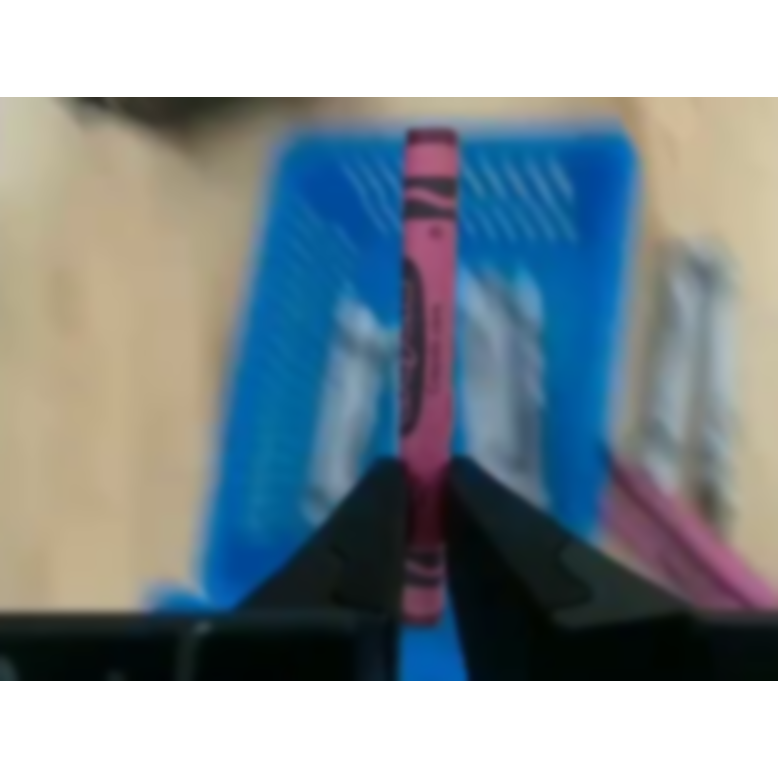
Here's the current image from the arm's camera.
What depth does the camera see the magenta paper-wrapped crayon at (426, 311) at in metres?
Roughly 0.094 m
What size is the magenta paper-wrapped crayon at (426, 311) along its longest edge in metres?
Roughly 0.078 m
